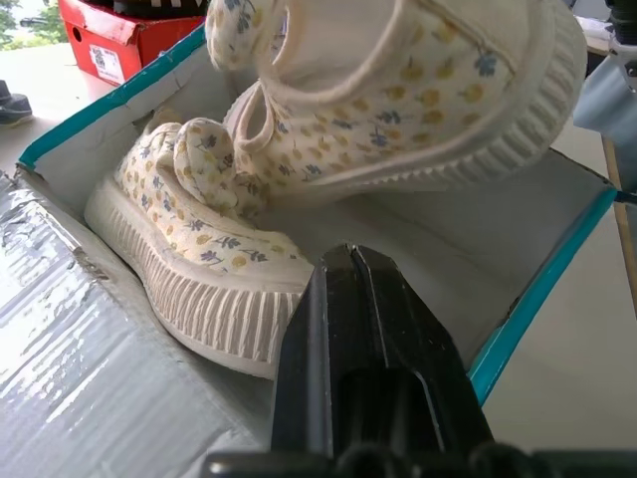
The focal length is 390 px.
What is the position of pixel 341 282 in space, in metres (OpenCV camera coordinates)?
(0.004, 0.007, 0.072)

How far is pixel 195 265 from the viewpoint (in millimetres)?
122

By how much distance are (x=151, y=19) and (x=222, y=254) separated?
41.3 centimetres

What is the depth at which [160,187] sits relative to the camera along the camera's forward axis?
150mm

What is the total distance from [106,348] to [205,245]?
0.146ft

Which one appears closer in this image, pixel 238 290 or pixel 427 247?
pixel 238 290

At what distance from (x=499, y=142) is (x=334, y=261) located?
2.54 inches

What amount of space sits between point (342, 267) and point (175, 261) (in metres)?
0.073

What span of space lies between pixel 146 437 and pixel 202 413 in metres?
0.012

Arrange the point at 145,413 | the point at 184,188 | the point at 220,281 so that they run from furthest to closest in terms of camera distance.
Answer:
1. the point at 184,188
2. the point at 220,281
3. the point at 145,413

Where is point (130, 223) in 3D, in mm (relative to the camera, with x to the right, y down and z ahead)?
(-73, -7, 154)

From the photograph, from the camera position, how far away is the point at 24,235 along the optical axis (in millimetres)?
123

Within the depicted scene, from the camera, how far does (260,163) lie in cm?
15.2

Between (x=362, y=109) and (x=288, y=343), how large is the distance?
2.84 inches

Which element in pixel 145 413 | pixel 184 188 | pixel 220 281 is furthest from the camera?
pixel 184 188

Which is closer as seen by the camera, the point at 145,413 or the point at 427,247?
the point at 145,413

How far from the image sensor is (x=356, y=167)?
0.442ft

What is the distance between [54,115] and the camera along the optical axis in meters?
0.397

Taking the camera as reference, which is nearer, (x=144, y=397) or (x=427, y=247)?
(x=144, y=397)

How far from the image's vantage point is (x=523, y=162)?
114 millimetres

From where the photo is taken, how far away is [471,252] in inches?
8.20

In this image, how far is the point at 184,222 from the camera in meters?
0.141

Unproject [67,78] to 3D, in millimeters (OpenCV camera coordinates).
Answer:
(-304, -199, 472)
